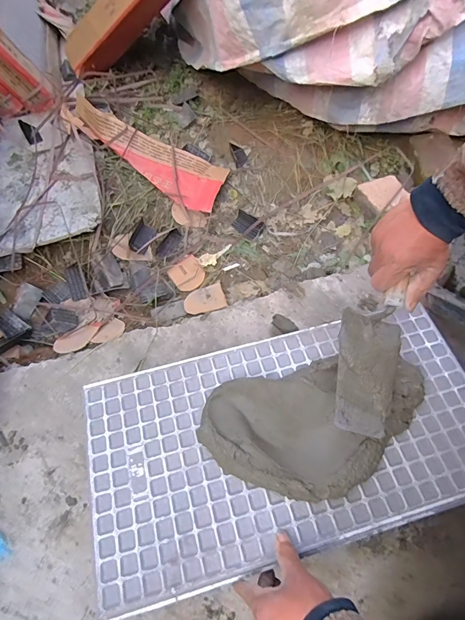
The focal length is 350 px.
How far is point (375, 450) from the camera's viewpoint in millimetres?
488

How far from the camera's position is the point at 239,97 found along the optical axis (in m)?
1.176

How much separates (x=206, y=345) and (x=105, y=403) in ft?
0.842

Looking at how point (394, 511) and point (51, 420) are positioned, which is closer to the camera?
point (394, 511)

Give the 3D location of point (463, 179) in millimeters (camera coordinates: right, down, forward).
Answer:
(242, -137, 371)

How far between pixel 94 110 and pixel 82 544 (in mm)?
1045

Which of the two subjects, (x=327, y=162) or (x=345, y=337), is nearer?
(x=345, y=337)

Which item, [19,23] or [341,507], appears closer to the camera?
[341,507]

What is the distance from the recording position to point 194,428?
1.756 ft

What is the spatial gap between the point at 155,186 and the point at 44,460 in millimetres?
718

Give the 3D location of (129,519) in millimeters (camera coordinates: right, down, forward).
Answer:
(-139, 283, 479)

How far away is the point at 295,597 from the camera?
0.381 meters

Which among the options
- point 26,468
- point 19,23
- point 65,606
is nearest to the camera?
point 65,606

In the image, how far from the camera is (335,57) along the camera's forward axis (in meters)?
0.807

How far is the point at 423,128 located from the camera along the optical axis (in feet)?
3.414

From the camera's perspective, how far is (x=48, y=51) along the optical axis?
1.230 metres

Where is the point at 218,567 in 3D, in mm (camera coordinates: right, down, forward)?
(-18, 328, 450)

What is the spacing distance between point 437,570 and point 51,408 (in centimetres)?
72.7

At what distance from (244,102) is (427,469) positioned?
1151mm

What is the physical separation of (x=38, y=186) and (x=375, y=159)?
38.17 inches

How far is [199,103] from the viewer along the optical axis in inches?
45.43

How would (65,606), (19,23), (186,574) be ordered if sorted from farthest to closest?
(19,23), (65,606), (186,574)

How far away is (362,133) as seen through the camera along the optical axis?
41.82 inches
